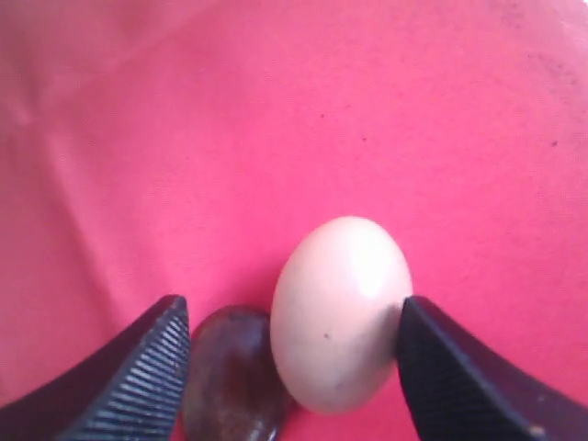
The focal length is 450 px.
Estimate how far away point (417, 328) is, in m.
0.10
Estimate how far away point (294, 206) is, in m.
0.16
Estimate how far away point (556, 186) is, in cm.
14.9
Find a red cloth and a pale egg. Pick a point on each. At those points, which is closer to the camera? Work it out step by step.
Red cloth: pixel (182, 135), depth ≈ 17.2 cm
Pale egg: pixel (344, 285), depth ≈ 11.6 cm
Compare the depths: 11.6 < 17.2
Closer: pale egg
